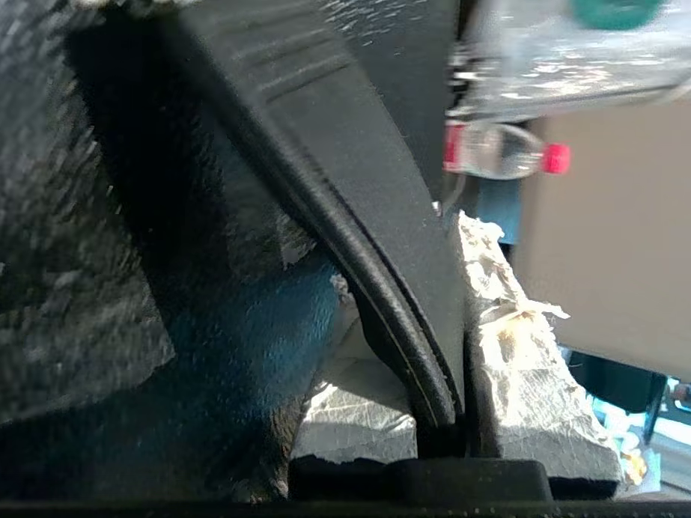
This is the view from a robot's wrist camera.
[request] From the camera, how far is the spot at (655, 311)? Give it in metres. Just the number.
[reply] 0.554
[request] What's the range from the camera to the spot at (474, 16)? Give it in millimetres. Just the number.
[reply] 431
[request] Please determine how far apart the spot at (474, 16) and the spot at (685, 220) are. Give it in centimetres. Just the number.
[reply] 33.6
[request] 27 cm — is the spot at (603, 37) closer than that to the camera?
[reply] Nope
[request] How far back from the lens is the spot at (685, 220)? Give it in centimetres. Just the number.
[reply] 51.9
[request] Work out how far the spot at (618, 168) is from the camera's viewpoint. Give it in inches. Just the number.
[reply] 21.8
